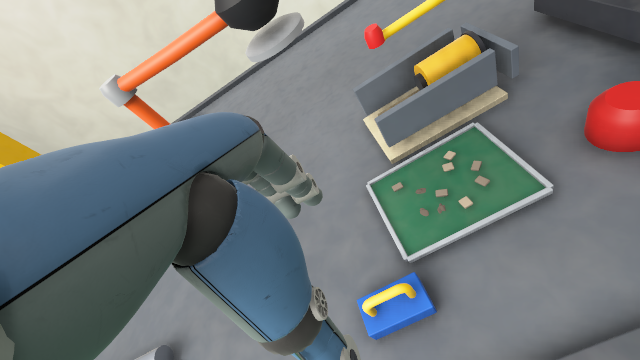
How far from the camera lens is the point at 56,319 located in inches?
2.50

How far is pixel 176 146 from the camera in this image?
111 mm

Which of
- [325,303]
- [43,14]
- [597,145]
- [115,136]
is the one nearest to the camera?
[325,303]

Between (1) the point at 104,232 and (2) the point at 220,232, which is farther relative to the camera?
(2) the point at 220,232

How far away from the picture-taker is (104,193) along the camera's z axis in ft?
0.25

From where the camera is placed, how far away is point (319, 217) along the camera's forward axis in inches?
23.20

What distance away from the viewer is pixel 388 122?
519mm

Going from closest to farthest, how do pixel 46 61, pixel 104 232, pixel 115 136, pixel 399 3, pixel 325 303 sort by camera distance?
pixel 104 232 → pixel 325 303 → pixel 399 3 → pixel 46 61 → pixel 115 136

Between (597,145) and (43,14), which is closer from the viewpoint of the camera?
(597,145)

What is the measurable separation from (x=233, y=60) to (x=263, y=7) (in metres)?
3.41

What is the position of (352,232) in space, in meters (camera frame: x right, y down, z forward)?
(0.060, 0.096, 0.530)

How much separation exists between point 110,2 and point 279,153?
12.421ft

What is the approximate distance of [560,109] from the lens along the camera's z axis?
47.1 centimetres

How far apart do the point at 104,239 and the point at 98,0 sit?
12.880 ft

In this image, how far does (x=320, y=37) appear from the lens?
3.635 feet

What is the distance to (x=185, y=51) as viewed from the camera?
0.53 metres

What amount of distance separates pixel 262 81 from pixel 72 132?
381.1 cm

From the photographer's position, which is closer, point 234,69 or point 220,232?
point 220,232

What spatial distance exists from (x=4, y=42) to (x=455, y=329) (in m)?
4.46

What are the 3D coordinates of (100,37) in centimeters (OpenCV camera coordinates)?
(-231.4, -150.2, 304.9)

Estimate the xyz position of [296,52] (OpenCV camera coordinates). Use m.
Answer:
(-0.092, -0.502, 1.138)

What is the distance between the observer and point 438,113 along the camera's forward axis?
53.2cm

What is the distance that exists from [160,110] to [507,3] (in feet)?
12.91
